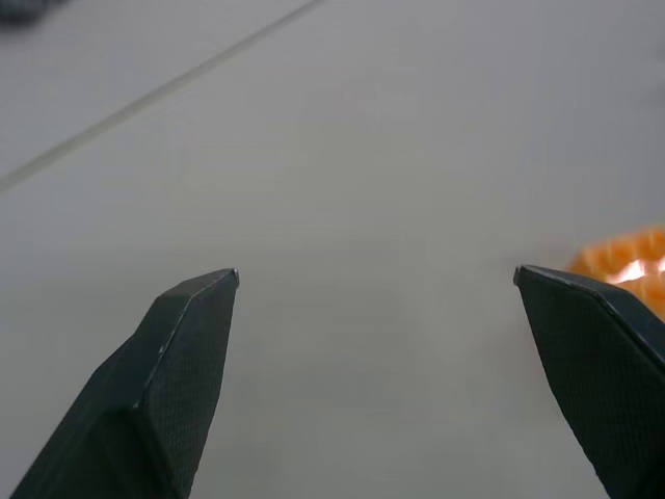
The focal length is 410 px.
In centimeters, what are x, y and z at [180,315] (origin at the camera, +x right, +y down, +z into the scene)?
(-2.5, 1.1, 6.8)

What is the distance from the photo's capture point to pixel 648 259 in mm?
137

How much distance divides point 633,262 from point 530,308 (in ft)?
0.24

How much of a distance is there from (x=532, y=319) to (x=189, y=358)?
0.07m

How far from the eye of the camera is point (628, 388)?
0.204 feet

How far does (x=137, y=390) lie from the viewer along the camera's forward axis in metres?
0.06

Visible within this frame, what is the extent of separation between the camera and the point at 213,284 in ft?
0.28

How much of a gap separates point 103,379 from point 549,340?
8.2cm

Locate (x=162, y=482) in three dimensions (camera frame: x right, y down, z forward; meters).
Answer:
(-0.026, 0.035, 0.061)

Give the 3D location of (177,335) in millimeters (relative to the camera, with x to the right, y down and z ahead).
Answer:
(-25, 14, 66)

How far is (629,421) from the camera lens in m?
0.06

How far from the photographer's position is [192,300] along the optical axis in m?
0.07

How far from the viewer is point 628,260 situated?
0.14 m

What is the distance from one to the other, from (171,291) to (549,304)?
7.6 cm

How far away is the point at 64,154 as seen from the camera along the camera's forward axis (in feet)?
0.74

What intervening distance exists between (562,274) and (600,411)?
0.097 feet

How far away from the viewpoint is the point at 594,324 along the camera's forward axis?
7.1 centimetres
